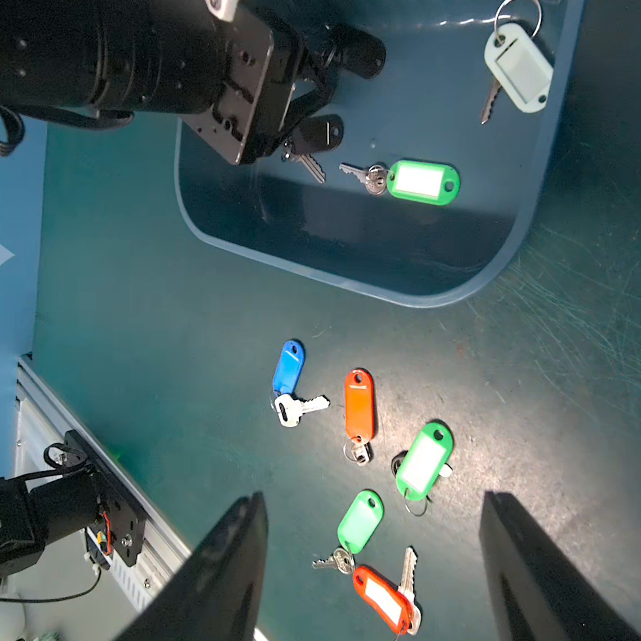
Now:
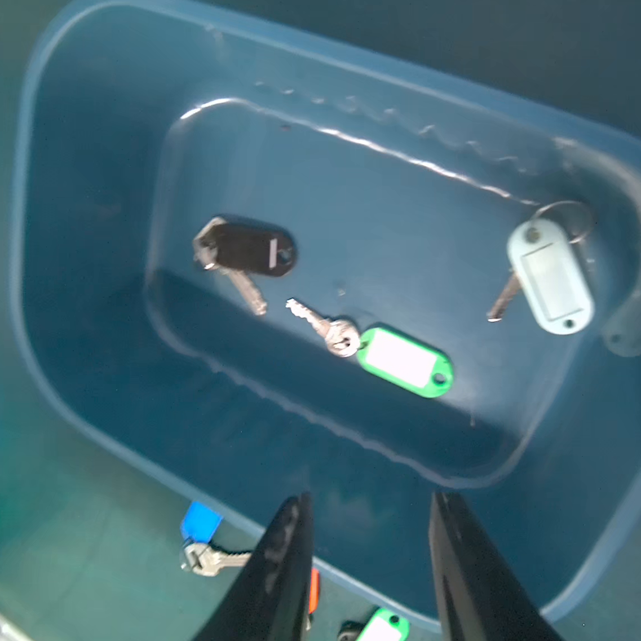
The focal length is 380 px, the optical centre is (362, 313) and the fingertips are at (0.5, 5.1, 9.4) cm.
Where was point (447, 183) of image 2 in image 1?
[438, 34]
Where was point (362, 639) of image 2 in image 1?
[410, 461]
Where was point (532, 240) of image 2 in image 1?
[501, 44]
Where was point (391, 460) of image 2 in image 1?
[424, 265]
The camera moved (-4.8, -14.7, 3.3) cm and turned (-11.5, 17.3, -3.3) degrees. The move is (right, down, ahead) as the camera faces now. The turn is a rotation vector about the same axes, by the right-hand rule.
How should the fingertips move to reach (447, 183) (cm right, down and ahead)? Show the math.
Match in image 1: (438, 34)
Lens distortion: small, but non-square pixels can throw off triangulation
Depth ≈ 16.9 cm
Right of the camera ≈ 3.8 cm
Down from the camera ≈ -5.4 cm
From the fingertips = (right, down, depth) - fingertips = (3.8, -5.4, 16.9) - (0.5, 5.1, 9.4) = (3.3, -10.5, 7.5) cm
Between the fingers? no
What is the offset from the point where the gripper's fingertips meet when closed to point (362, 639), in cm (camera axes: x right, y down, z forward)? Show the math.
Match in image 1: (410, 461)
Lens distortion: small
Without the rotation = (410, 461) rotated by (11.5, -17.3, 3.3) degrees = (288, 378)
Disparity in y = 378 - 639 = -261 px
Pixels from centre = 378 - 313 = 65 px
Depth = (focal length · move down - pixels from centre · move ahead) / disparity = (380 · (-14.7) - 65 · 3.3) / (-261) = (-5586 - 214.5) / (-261) = -5800.5 / (-261) = 22.2 cm
Right of the camera ≈ 0.0 cm
Down from the camera ≈ 17.8 cm
From the fingertips = (right, down, depth) - fingertips = (0.0, 17.8, 22.2) - (0.5, 5.1, 9.4) = (-0.5, 12.7, 12.8) cm
Between the fingers? no
